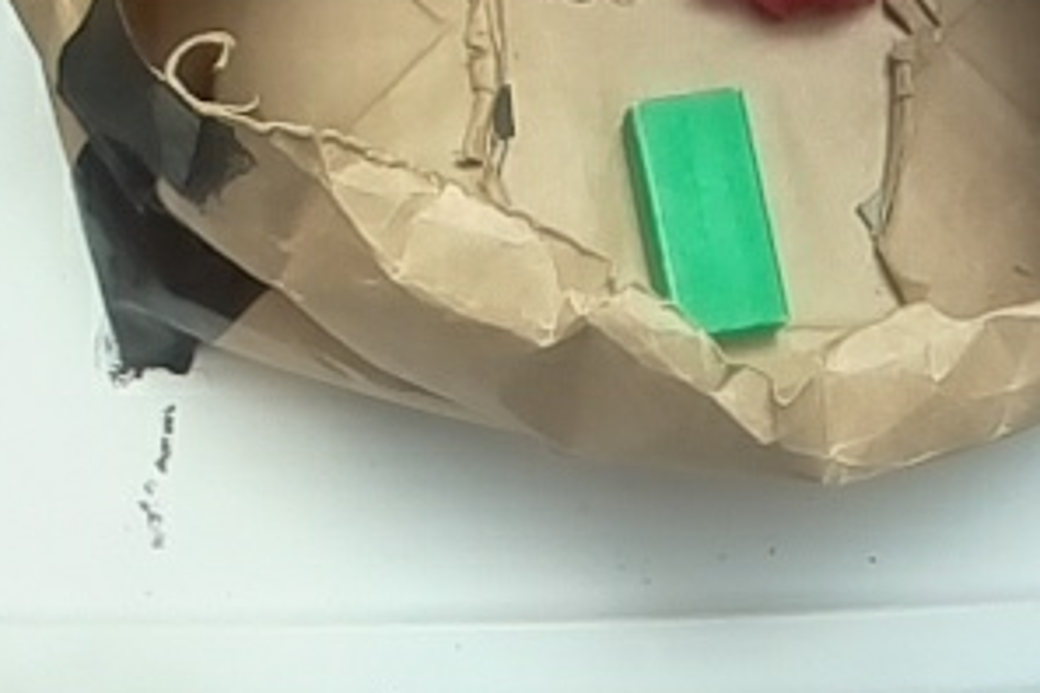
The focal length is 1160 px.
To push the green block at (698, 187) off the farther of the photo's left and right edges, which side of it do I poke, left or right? Right
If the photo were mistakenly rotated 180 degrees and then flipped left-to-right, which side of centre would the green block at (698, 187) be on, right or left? Right
